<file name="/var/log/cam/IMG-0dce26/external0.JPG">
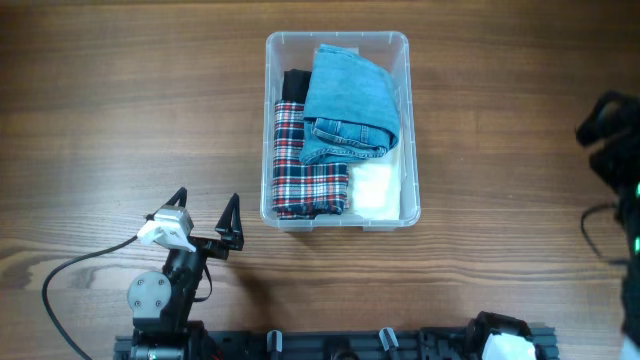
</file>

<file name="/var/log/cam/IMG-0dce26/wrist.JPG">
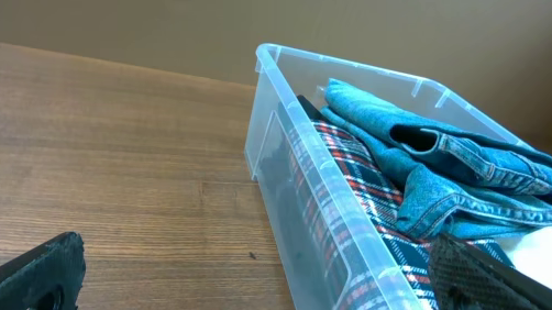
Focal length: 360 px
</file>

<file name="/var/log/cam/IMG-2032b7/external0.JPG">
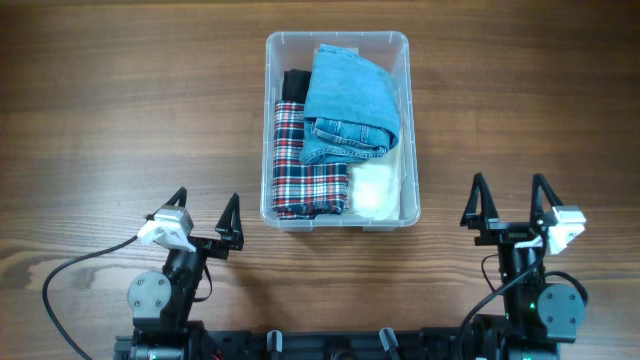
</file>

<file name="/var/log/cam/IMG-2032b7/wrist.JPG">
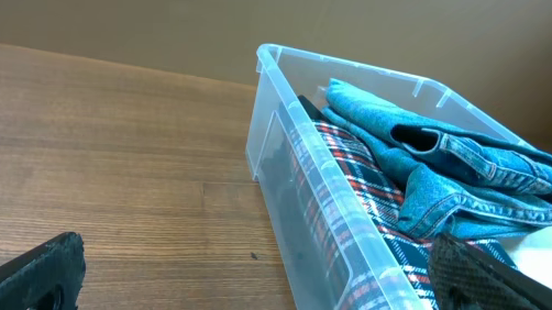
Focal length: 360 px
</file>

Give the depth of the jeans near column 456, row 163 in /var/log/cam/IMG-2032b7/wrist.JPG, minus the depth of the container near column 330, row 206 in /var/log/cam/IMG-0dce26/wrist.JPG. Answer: 4.6 cm
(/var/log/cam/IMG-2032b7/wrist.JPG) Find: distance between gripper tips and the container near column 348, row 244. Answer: Approx. 11.1 cm
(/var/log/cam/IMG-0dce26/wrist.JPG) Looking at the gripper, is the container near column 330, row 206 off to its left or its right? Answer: Right
